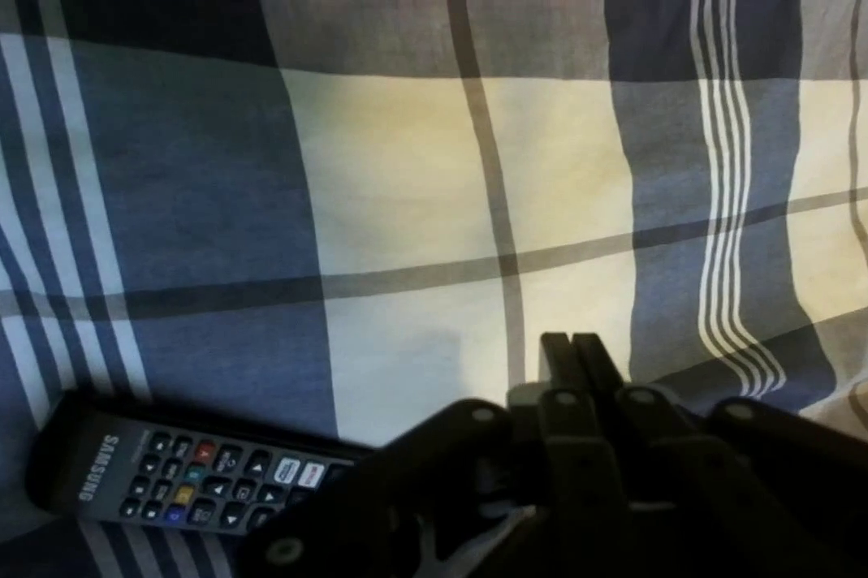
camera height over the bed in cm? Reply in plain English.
The camera is at 20.7 centimetres.
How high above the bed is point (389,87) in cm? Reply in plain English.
It's 0.0 centimetres up.
